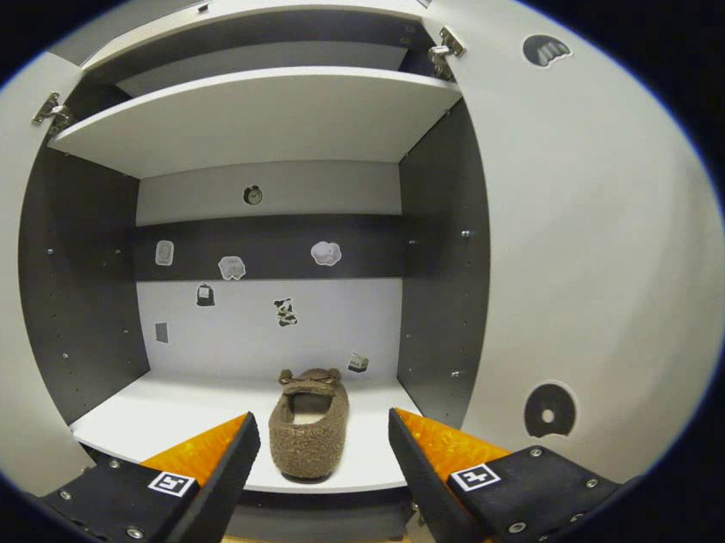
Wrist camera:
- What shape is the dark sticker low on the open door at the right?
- It is a rounded oval with a small pale spot in its middle.
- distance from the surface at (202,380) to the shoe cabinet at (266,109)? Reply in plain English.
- Roughly 54.1 cm.
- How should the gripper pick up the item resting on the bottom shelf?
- Close the two fingers gently on its left and right sides, since it looks soft, and then lift it clear of the shelf.
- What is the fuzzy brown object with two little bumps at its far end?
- It is a slipper.
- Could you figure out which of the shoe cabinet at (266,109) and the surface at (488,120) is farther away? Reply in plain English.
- The shoe cabinet at (266,109) is further.
